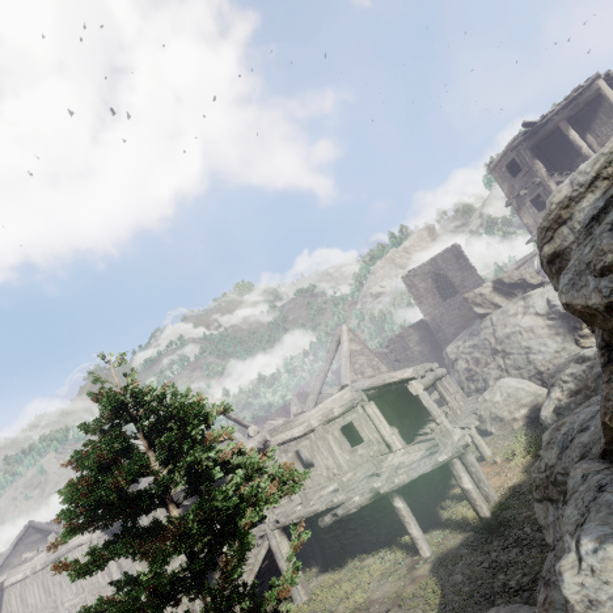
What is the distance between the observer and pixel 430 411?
15.4 metres

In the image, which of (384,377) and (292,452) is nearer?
(384,377)

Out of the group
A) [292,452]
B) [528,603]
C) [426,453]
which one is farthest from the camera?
[292,452]

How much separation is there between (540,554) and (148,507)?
9.04 m

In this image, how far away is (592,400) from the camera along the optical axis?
8.64 metres

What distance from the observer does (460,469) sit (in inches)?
499

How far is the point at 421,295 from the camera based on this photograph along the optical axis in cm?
4159

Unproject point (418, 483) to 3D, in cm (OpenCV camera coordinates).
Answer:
(401, 649, 1520)

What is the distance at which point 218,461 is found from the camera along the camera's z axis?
8233 millimetres

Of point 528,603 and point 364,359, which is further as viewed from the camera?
point 364,359

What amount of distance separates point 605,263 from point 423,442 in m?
13.5

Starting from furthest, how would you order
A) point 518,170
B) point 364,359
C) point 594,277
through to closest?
1. point 518,170
2. point 364,359
3. point 594,277

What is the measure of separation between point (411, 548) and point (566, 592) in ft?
37.9

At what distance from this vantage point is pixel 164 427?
771 cm

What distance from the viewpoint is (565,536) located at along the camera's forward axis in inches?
172

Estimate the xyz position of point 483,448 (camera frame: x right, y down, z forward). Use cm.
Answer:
(774, 633, 1875)

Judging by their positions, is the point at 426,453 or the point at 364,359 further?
the point at 364,359

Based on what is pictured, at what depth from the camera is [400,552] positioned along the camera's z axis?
1382 cm

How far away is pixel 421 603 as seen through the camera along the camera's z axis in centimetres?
1045

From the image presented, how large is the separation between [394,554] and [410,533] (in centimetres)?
152

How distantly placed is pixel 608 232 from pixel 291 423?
14.7 metres

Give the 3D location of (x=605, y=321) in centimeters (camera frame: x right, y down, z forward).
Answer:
(307, 18, 455)

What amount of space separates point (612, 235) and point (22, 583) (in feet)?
109
